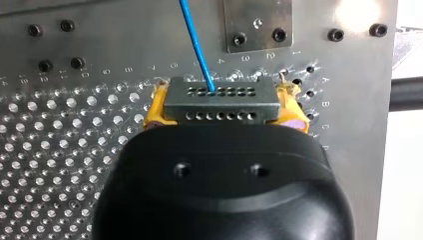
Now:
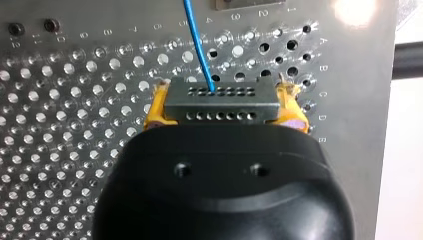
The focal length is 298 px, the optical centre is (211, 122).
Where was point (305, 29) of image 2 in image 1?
[309, 69]
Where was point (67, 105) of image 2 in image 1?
[89, 133]
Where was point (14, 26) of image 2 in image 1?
[44, 63]
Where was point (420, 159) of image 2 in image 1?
[417, 184]
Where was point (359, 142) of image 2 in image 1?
[359, 170]
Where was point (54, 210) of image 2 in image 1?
[72, 228]
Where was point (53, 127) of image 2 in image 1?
[75, 153]
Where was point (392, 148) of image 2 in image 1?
[390, 174]
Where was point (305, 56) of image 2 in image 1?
[309, 93]
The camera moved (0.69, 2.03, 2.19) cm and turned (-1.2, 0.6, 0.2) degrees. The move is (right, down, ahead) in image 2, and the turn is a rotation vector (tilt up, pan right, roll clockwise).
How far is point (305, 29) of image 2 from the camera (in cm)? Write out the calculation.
In image 1: (309, 69)
Lens distortion: small
Without the rotation = (309, 69) rotated by (1.2, -0.6, -0.2) degrees = (306, 62)
Shift in y = 62 - 29 = 33 px
Pixels from centre = 62 - 122 = -60 px
Depth = (focal length * move down - pixels from centre * move ahead) / shift = (298 * 2.03 - (-60) * 2.19) / 33 = (604.94 - (-131.4)) / 33 = 736.34 / 33 = 22.3 cm
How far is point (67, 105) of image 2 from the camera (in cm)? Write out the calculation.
In image 1: (89, 133)
Lens distortion: small
Without the rotation = (89, 133) rotated by (1.2, -0.6, -0.2) degrees = (85, 127)
Shift in y = 127 - 105 = 22 px
Pixels from centre = 127 - 122 = 5 px
Depth = (focal length * move down - pixels from centre * move ahead) / shift = (298 * 2.03 - 5 * 2.19) / 22 = (604.94 - 10.95) / 22 = 593.99 / 22 = 27.0 cm
